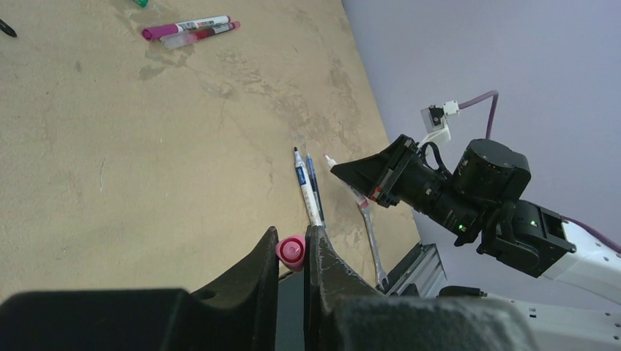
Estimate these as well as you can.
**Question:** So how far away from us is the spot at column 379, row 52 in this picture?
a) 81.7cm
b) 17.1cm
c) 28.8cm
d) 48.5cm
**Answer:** a) 81.7cm

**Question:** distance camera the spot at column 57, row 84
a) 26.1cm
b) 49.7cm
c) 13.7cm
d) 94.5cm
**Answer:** a) 26.1cm

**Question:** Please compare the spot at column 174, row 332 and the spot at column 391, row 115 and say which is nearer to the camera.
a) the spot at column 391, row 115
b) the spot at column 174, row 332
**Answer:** b) the spot at column 174, row 332

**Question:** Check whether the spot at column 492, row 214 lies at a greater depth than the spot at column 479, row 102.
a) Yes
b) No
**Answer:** b) No

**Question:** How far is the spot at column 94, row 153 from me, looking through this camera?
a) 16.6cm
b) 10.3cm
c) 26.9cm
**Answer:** c) 26.9cm

